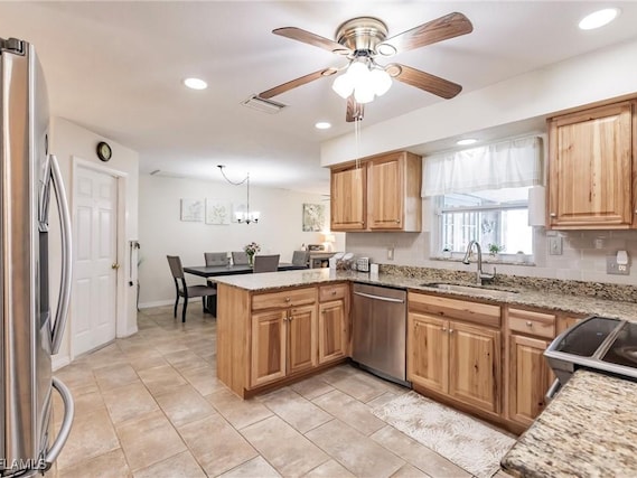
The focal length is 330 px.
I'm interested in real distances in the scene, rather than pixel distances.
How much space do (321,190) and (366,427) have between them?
21.9 ft

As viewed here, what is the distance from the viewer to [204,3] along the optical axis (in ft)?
5.46

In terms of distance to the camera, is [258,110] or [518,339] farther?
[258,110]

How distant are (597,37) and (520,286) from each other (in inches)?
68.3

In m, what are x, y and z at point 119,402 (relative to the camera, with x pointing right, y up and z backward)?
(-1.56, -1.28, -2.63)

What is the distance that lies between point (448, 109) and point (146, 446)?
330 cm

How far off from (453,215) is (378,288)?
1.14 meters

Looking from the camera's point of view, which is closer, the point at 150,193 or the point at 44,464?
the point at 44,464

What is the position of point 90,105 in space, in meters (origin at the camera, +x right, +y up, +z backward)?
(-2.03, 1.18, -2.99)

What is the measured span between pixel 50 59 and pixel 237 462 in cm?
279

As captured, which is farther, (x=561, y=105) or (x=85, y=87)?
(x=85, y=87)

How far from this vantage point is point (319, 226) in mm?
8948

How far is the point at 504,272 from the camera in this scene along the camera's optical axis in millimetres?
2747

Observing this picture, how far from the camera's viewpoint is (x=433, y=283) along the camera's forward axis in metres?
3.03

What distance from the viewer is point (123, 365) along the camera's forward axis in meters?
3.36

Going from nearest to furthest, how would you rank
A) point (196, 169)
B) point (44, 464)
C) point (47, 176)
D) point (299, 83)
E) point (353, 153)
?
1. point (44, 464)
2. point (47, 176)
3. point (299, 83)
4. point (353, 153)
5. point (196, 169)

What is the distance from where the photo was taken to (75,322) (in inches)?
139

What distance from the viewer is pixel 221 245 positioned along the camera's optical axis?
6.97 m

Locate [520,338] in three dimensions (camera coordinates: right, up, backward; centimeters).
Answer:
(131, -65, -209)

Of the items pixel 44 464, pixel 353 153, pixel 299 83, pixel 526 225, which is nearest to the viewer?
pixel 44 464

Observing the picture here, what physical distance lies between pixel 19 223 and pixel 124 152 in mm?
3997

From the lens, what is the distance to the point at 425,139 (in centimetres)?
294

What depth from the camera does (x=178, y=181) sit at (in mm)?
6416
